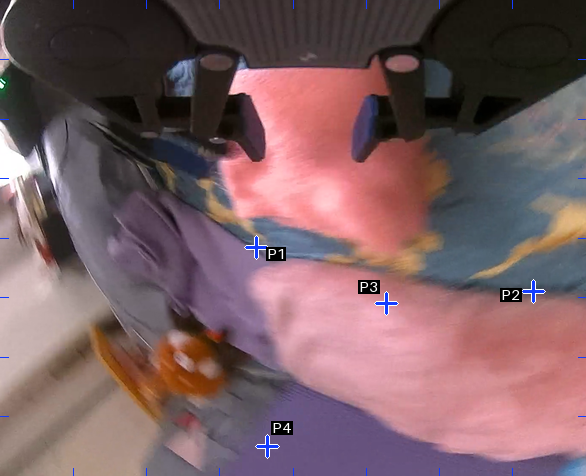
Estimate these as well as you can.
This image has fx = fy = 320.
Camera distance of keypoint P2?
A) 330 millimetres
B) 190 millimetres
B)

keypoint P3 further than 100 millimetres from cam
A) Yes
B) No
A)

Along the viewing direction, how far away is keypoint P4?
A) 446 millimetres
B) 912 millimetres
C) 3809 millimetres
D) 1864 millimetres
A)

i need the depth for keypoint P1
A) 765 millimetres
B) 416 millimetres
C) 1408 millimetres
B)

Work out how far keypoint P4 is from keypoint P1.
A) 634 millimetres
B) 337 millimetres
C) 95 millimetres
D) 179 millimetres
B)

